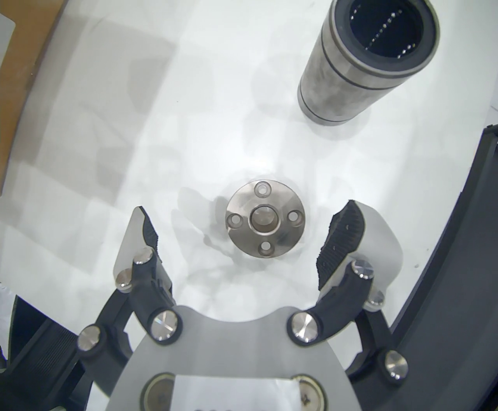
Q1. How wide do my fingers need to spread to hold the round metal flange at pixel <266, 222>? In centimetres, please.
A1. 5.6 cm

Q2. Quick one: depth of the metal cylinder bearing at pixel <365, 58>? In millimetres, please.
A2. 73 mm

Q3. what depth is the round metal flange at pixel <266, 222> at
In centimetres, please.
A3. 12.9 cm

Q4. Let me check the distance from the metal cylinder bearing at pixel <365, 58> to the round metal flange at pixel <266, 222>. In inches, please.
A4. 4.0 in

